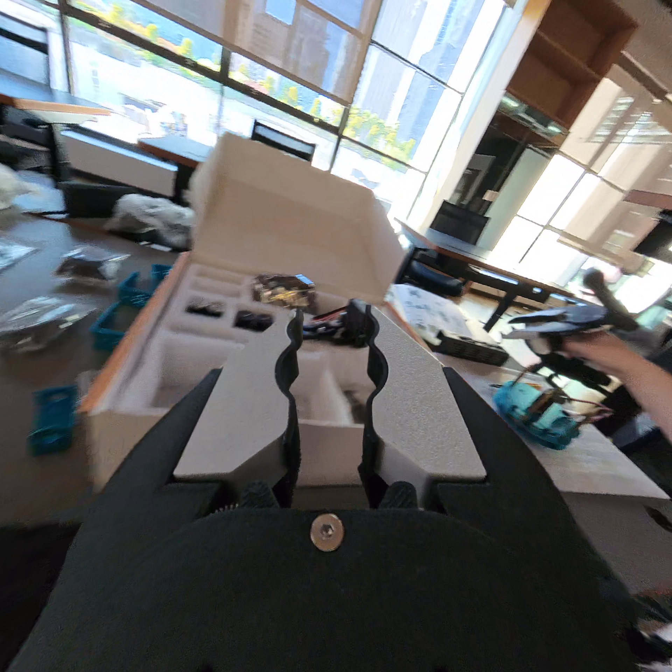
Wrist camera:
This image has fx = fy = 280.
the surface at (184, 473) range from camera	2.5 inches
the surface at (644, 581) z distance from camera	11.9 inches
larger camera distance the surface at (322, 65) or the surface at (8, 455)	the surface at (322, 65)
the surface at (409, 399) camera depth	3.2 inches
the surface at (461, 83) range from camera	119.7 inches
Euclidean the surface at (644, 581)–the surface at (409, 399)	17.8 inches
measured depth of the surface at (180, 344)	10.5 inches
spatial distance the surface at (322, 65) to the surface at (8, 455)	146.5 inches
